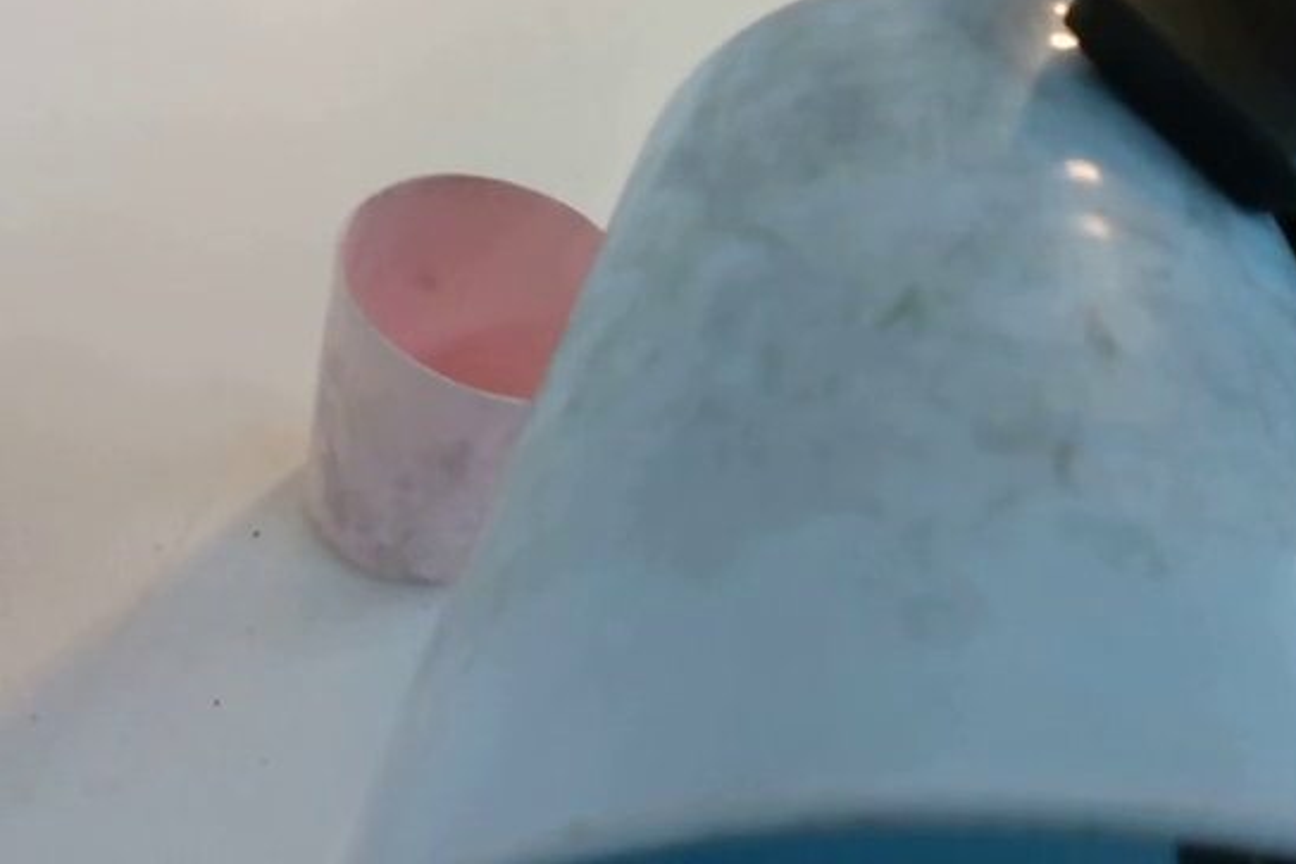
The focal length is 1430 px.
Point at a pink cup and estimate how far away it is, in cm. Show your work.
Pixel: (460, 270)
Edges: (340, 552), (496, 181)
Size in the image = sqrt((496 - 340)^2 + (552 - 181)^2) = 402 px
Actual size ≈ 9.6 cm
Depth = focal length * actual size / size in the image = 1430 * 9.6 / 402 = 34.1 cm
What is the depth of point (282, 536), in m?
0.361
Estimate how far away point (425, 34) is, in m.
0.555
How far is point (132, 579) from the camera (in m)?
0.337
